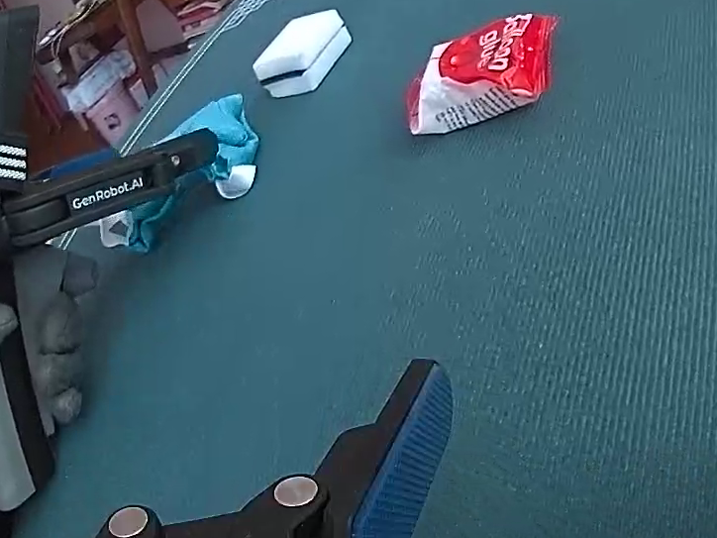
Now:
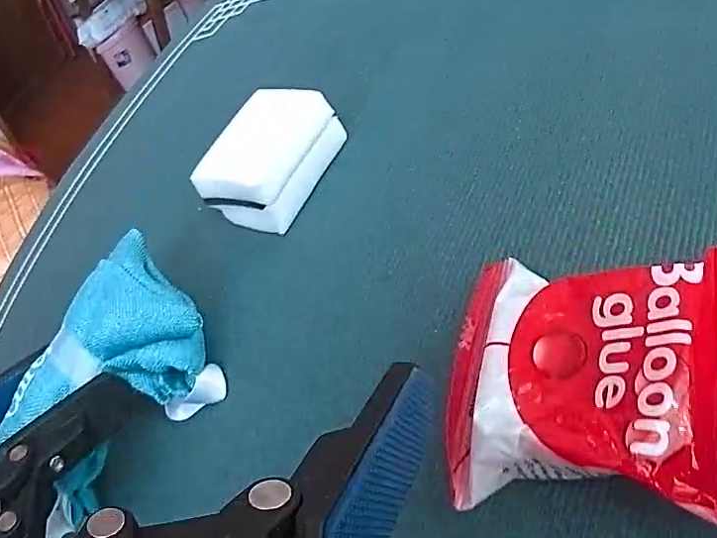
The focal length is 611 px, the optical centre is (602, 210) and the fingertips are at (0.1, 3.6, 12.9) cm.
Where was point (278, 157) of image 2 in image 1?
[312, 42]
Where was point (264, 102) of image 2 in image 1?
[296, 25]
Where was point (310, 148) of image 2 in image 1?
[330, 40]
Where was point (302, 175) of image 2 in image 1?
[327, 53]
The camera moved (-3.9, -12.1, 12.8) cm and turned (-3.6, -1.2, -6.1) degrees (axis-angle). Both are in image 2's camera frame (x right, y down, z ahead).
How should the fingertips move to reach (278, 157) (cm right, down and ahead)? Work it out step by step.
Same point in image 1: (312, 42)
Lens distortion: too large to triangulate
Depth by eye ≈ 19.8 cm
Right of the camera ≈ -11.7 cm
Down from the camera ≈ -1.9 cm
From the fingertips = (right, down, depth) - fingertips = (-11.7, -1.9, 19.8) - (0.1, 3.6, 12.9) = (-11.8, -5.5, 6.9) cm
Is that point where the fingertips would close? no
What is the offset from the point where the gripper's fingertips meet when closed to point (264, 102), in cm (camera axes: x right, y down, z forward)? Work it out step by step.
Same point in image 1: (296, 25)
Lens distortion: too large to triangulate
Depth by eye ≈ 21.7 cm
Right of the camera ≈ -13.6 cm
Down from the camera ≈ -4.4 cm
From the fingertips = (right, down, depth) - fingertips = (-13.6, -4.4, 21.7) - (0.1, 3.6, 12.9) = (-13.7, -8.0, 8.8) cm
Is that point where the fingertips would close? no
